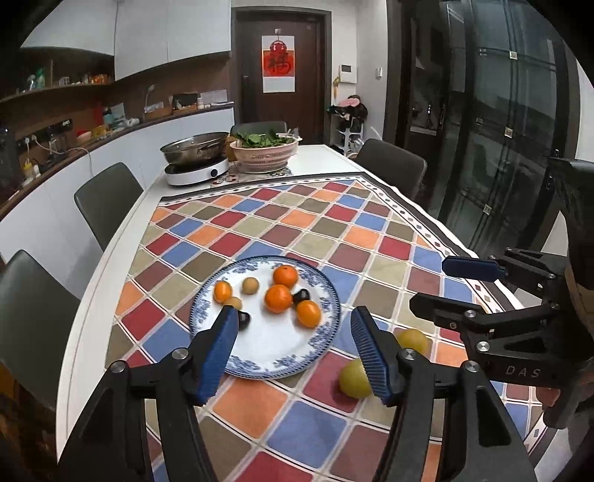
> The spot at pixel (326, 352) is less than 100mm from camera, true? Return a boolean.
False
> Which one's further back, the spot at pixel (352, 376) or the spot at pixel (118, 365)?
The spot at pixel (352, 376)
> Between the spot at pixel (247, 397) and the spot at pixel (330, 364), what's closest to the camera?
The spot at pixel (247, 397)
